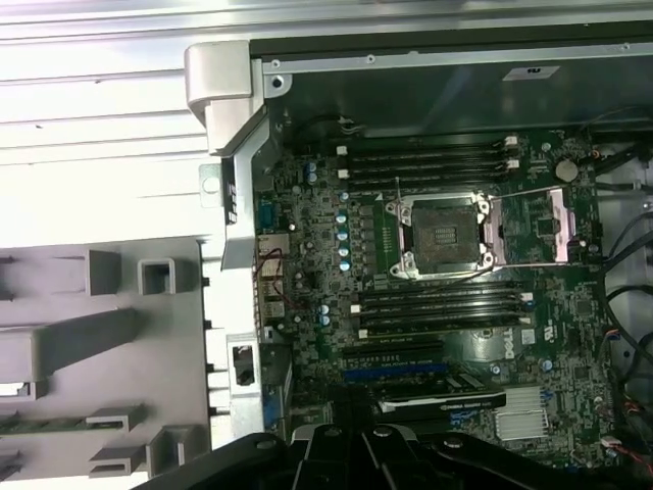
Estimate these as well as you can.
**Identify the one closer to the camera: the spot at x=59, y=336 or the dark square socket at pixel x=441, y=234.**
The spot at x=59, y=336 is nearer.

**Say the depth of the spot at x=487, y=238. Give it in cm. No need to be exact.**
Approximately 36 cm.

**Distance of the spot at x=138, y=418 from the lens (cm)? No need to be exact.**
Depth: 35 cm.

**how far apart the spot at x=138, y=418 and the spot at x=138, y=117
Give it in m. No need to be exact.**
Straight line: 0.27 m.

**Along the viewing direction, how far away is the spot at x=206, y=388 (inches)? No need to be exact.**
It's about 14 in away.

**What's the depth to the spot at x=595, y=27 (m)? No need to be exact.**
Roughly 0.21 m from the viewpoint.

